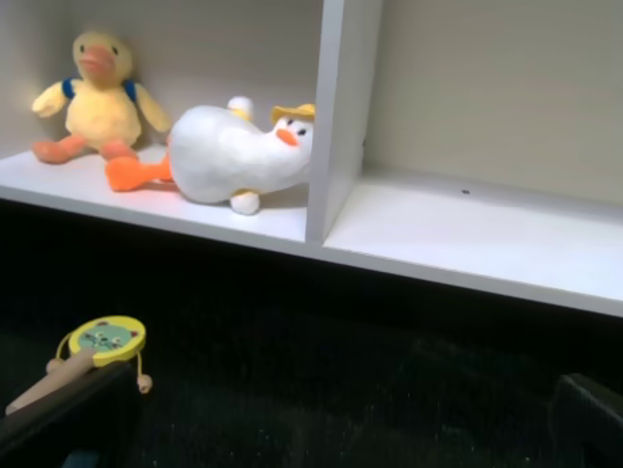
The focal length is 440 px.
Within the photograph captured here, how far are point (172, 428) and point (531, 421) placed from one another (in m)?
0.239

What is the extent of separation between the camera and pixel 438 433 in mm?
282

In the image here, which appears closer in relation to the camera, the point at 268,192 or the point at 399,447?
the point at 399,447

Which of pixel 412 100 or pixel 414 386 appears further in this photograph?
pixel 412 100

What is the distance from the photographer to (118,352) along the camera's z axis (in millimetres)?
315

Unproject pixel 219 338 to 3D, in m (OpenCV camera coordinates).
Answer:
(-0.071, 0.082, 0.351)

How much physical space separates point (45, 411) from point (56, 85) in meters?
0.477

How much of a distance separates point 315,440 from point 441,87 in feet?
1.137

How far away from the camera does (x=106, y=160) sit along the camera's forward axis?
443 mm

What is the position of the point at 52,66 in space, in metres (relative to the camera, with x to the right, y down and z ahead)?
(-0.260, -0.169, 0.471)

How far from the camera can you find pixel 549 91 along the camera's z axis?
41.5cm

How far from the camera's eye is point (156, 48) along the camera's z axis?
1.582 ft

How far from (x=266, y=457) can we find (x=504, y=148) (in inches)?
14.57

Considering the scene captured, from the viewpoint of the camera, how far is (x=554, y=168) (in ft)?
1.460

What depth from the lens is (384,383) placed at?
31.8 centimetres

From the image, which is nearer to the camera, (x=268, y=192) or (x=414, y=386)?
(x=414, y=386)

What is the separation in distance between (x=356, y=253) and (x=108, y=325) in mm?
190

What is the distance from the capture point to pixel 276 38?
44.7 centimetres

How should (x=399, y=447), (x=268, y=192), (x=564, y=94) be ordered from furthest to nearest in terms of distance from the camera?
1. (x=564, y=94)
2. (x=268, y=192)
3. (x=399, y=447)

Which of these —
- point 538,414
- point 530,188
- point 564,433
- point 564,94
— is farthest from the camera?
point 530,188

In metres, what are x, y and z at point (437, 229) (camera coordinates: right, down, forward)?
(0.104, -0.004, 0.358)

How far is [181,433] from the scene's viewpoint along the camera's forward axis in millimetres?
276

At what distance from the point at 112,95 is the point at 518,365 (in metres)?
0.451
